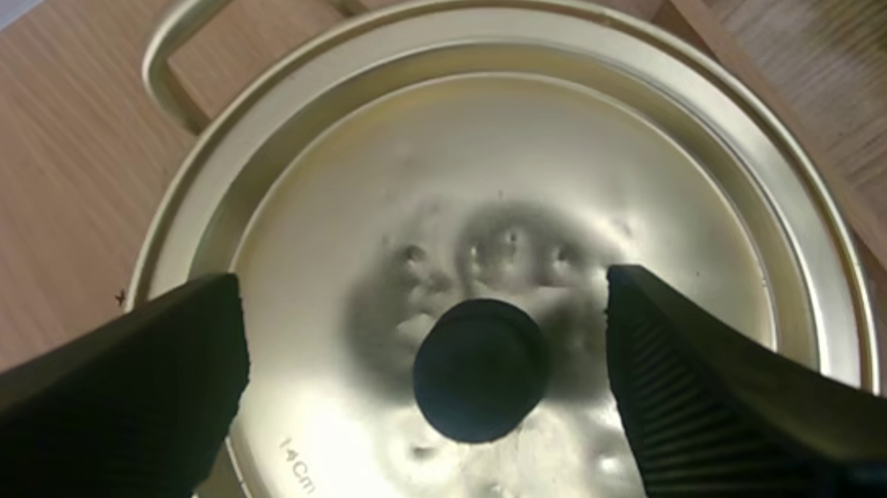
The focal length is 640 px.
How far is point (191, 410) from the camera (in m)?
0.097
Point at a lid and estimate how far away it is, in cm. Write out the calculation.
Location: (463, 146)
Endpoints: (135, 273), (859, 273)
Apparent size = 859 − 135 = 724 px
Real size ≈ 16.9 cm
Depth = focal length × real size / apparent size = 640 × 16.9 / 724 = 14.9 cm
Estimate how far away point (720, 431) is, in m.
0.071
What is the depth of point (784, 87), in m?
0.216
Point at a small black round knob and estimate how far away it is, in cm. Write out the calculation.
Location: (481, 362)
Endpoints: (429, 332), (530, 408)
Apparent size = √((530 − 429)² + (408 − 332)²) = 126 px
Real size ≈ 2.4 cm
Depth = focal length × real size / apparent size = 640 × 2.4 / 126 = 12.2 cm
